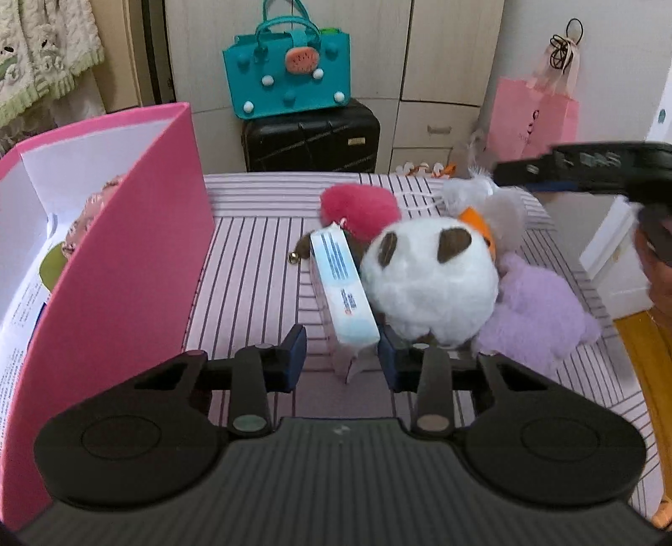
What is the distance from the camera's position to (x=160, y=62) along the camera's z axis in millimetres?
795

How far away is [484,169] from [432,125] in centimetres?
24.6

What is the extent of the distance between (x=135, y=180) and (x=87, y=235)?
0.042 m

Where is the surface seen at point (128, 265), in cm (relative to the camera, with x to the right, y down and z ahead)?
(-9.2, 0.3, 11.5)

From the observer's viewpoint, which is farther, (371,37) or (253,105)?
(371,37)

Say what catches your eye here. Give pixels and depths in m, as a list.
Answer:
- red plush [361, 206]: 0.226 m
- floral cloth [84, 219]: 0.137 m
- blue-white box [345, 286]: 0.165 m
- teal bag [290, 80]: 0.651 m
- black suitcase [311, 139]: 0.727 m
- striped table [252, 269]: 0.222 m

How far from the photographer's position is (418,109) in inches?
37.87

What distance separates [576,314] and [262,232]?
0.248 meters

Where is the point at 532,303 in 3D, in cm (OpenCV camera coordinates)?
(12.3, 2.8, 17.1)

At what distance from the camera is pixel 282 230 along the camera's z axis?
251mm

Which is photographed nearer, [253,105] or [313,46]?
[313,46]

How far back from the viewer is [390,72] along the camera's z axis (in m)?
0.845

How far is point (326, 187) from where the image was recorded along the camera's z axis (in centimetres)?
29.6

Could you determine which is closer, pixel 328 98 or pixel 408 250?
pixel 408 250

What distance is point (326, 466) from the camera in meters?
0.045

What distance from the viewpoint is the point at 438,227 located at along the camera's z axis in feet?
0.514

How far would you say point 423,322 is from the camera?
16.0 cm

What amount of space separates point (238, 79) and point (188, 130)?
56.8 cm
